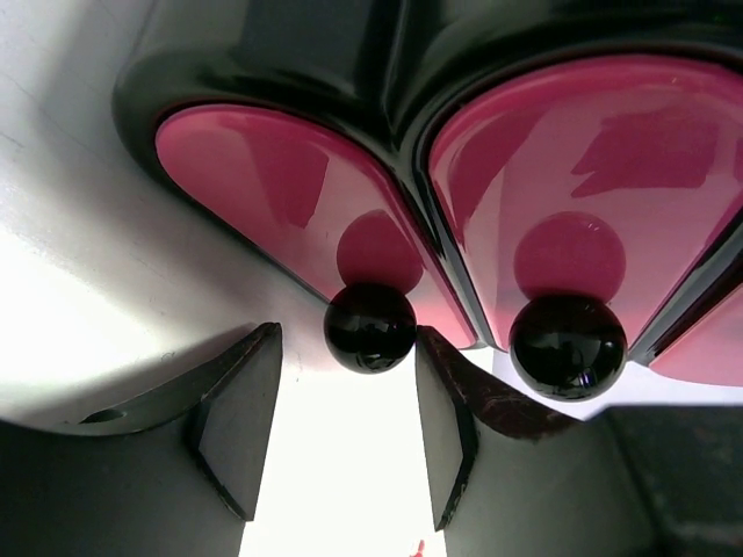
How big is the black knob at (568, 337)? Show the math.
True span ≈ 2.7 cm
Opposite edges: (568, 296), (568, 399)
Span in pixels = 399 − 296 = 103 px
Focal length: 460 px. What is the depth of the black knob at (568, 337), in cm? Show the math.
Depth = focal length × true span ÷ span in pixels = 460 × 2.7 ÷ 103 = 12.1 cm
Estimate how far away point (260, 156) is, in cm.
8.1
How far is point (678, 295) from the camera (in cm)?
10.9
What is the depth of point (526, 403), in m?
0.083
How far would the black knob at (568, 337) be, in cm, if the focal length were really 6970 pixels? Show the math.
Depth = focal length × true span ÷ span in pixels = 6970 × 2.7 ÷ 103 = 182.7 cm
